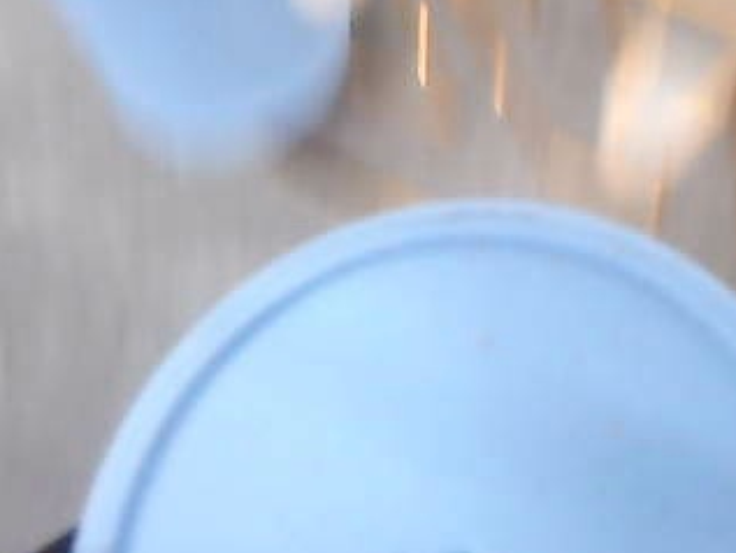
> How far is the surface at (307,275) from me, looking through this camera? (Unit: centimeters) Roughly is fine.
9 cm.
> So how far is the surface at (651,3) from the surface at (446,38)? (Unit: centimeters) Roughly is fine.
8 cm.
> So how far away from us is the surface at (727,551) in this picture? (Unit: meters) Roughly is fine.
0.08 m.
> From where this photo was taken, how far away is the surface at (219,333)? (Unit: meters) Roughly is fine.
0.09 m.
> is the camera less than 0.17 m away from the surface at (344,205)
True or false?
False.
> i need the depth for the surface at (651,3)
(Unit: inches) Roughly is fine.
15 in.
